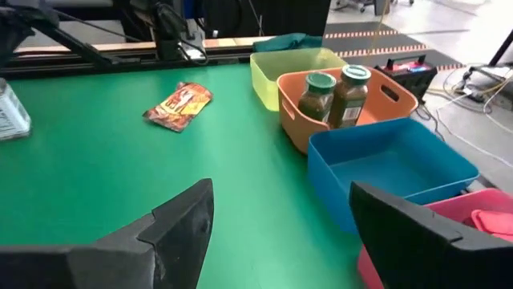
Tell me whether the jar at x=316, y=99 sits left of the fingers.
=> no
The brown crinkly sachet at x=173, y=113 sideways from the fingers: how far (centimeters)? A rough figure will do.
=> left 16 cm
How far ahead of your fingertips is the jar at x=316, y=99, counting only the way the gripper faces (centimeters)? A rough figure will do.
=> around 28 cm
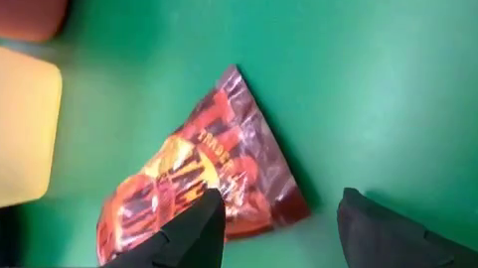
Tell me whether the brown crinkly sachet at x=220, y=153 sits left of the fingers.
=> yes
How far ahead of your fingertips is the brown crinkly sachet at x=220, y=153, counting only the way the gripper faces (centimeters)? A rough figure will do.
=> around 4 cm
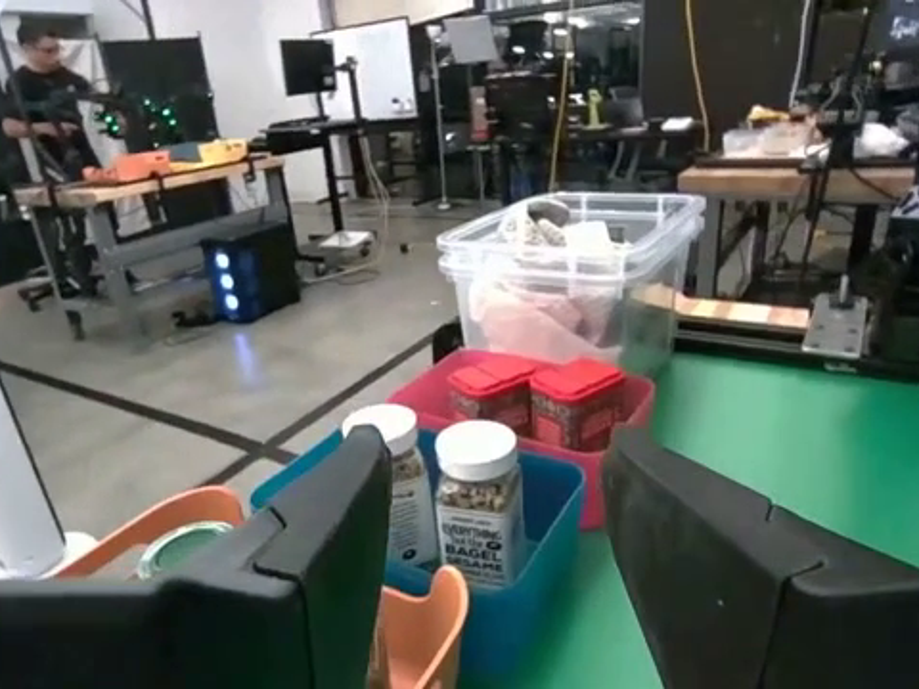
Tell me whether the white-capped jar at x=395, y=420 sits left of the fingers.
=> yes
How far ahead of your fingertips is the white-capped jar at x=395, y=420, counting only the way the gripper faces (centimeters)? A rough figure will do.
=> around 25 cm
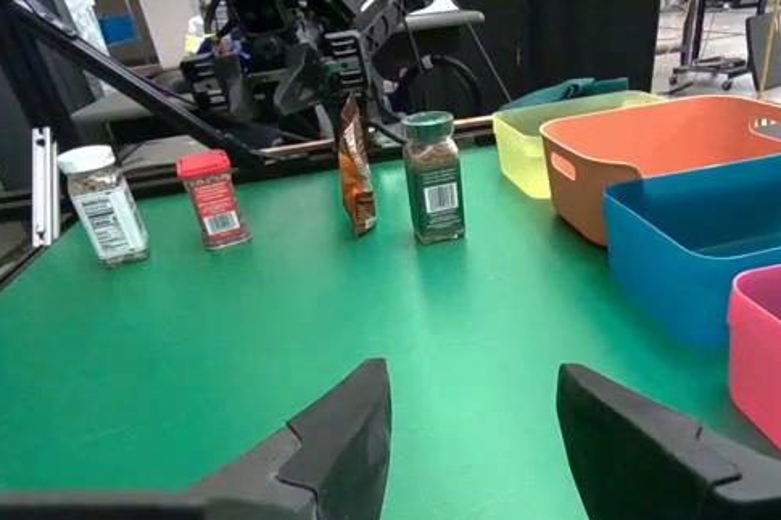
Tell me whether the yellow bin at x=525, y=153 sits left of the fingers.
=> no
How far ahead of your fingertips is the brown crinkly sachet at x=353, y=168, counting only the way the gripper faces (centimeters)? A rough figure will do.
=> around 39 cm
